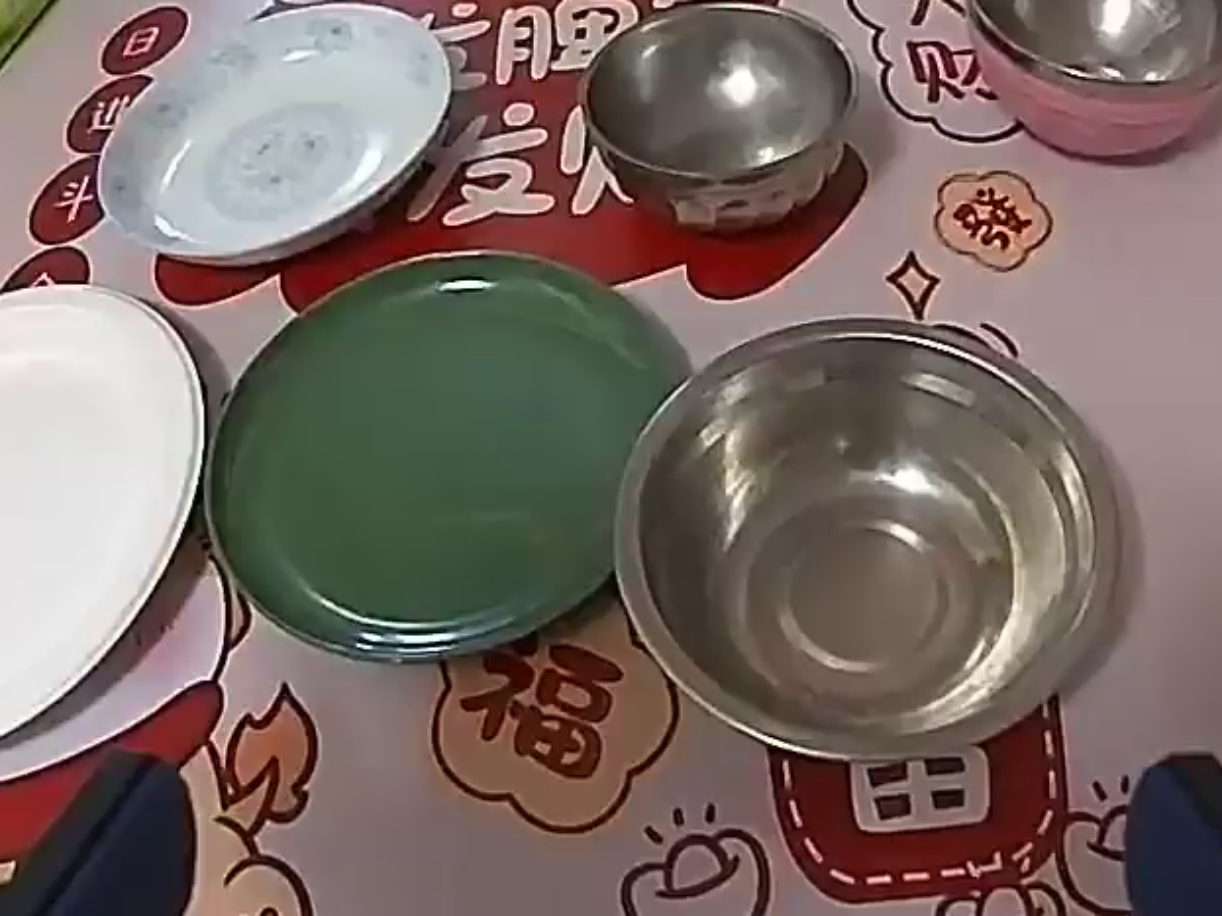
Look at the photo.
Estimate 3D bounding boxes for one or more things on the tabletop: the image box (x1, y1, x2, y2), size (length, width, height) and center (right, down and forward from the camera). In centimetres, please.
- large metal bowl: [614, 322, 1120, 761]; [15.0, 13.3, 4.7]; [8.2, 2.8, 37.7] cm

